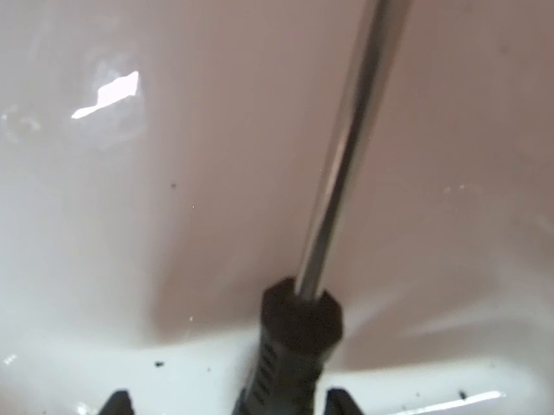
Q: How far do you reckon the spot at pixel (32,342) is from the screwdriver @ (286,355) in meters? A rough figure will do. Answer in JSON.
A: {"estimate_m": 0.06}
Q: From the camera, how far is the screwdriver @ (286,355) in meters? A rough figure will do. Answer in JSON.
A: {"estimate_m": 0.09}
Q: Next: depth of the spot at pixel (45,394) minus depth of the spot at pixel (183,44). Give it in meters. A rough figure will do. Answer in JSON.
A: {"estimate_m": 0.05}
